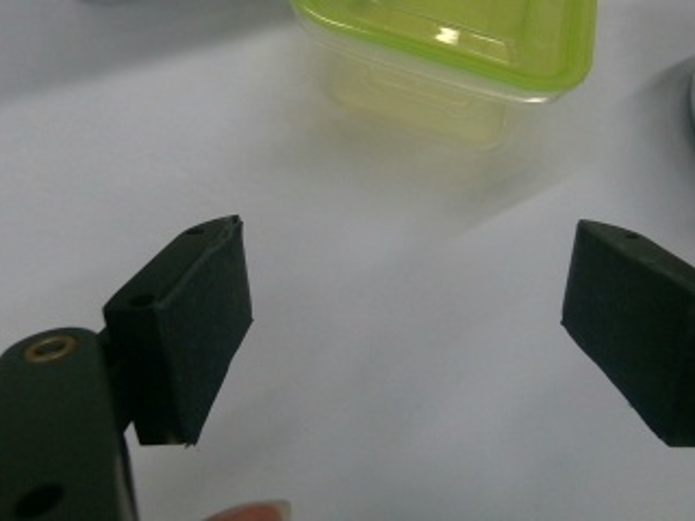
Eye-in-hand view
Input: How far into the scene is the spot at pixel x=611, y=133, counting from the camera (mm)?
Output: I'd estimate 210 mm.
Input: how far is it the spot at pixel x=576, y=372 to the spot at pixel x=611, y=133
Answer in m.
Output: That's roughly 0.12 m.
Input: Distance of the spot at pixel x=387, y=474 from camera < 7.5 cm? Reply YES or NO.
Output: NO.
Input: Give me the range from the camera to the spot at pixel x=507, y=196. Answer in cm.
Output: About 19 cm.
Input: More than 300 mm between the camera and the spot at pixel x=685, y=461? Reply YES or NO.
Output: NO.
